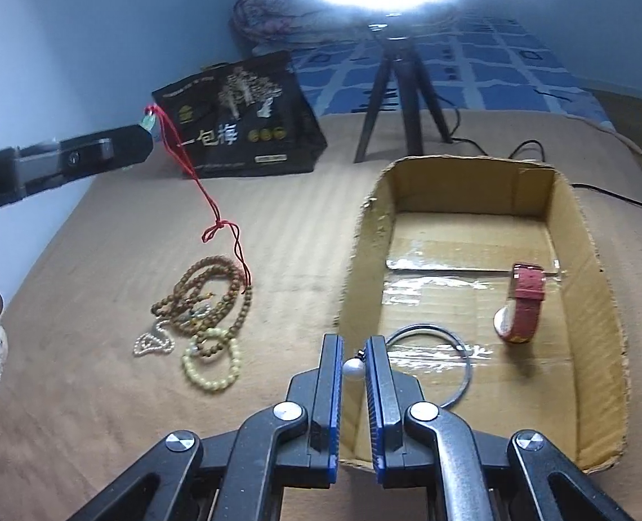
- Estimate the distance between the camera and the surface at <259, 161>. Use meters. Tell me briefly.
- Roughly 0.456 meters from the viewpoint.
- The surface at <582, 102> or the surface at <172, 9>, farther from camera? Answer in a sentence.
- My answer is the surface at <172, 9>.
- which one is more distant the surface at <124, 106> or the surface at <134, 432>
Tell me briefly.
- The surface at <124, 106>, I'd say.
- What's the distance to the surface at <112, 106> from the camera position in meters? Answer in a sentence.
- The surface at <112, 106> sits about 0.640 meters away.
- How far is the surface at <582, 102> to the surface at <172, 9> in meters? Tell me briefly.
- Best guess: 1.039 meters.
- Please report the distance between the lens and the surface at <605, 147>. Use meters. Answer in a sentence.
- That's 0.355 meters.
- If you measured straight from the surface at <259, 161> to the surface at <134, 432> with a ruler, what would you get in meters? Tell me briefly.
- ~0.364 meters
